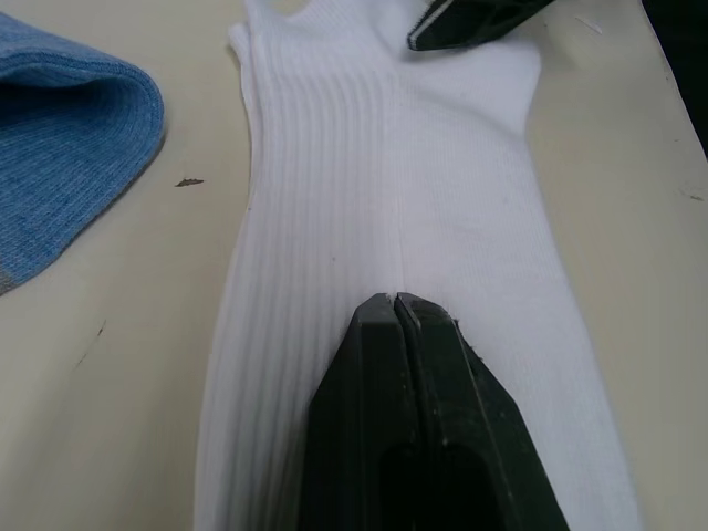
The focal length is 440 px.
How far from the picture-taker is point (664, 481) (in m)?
0.086

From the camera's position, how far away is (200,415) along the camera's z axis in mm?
85

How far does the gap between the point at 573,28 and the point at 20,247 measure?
226mm

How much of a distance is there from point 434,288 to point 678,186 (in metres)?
0.105

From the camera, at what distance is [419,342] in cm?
6.9

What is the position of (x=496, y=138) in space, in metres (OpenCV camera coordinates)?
(0.043, -0.039, 0.133)

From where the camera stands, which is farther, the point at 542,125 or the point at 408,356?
the point at 542,125

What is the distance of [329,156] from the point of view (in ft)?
0.391

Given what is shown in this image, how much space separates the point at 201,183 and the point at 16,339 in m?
0.056

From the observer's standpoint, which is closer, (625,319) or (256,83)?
(625,319)

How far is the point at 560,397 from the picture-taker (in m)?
0.090

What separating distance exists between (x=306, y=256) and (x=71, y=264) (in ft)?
0.189

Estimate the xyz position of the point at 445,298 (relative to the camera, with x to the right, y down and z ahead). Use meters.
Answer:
(0.021, 0.007, 0.100)

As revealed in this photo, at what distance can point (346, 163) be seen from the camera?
0.389ft

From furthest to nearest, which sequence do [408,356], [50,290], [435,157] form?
[435,157], [50,290], [408,356]

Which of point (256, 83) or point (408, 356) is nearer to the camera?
point (408, 356)

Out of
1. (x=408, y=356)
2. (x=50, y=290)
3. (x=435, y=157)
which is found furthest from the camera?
(x=435, y=157)

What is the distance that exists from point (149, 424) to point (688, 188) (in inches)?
6.82

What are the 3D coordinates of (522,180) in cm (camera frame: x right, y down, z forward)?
(4.8, -2.5, 12.6)

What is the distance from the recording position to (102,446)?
83 millimetres

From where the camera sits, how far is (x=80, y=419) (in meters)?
0.086

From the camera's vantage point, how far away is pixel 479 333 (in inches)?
3.76
